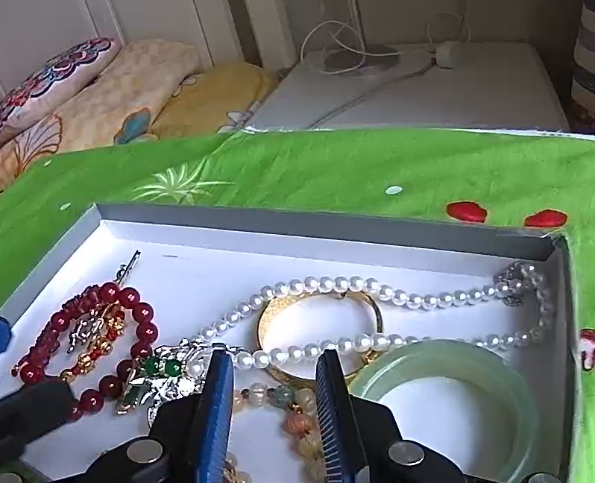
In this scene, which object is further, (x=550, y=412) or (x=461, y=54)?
(x=461, y=54)

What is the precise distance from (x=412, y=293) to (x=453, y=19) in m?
0.852

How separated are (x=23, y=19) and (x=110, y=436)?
4.599 feet

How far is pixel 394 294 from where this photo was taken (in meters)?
0.219

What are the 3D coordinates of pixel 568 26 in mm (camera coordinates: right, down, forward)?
(576, -454, 771)

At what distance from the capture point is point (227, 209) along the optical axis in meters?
0.264

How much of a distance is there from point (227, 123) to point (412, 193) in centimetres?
59.6

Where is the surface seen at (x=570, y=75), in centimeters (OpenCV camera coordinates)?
(60.6, -36.7, 83.9)

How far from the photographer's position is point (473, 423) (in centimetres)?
16.5

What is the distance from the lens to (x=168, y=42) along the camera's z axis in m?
1.010

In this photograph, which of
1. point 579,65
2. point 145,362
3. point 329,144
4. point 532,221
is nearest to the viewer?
point 145,362

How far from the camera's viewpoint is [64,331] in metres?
0.236

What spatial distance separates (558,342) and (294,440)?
0.117 m

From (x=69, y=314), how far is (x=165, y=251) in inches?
3.08

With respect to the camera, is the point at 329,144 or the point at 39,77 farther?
the point at 39,77

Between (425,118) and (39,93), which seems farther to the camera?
(39,93)

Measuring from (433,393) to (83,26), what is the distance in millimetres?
1282

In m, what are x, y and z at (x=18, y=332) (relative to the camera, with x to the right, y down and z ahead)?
(-0.174, 0.056, 0.246)

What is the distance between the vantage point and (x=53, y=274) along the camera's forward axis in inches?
10.75

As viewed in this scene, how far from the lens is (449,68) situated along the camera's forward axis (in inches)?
30.47

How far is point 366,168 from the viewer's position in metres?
0.319

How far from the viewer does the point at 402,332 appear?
0.207m

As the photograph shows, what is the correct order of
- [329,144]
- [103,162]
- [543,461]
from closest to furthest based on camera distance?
1. [543,461]
2. [329,144]
3. [103,162]
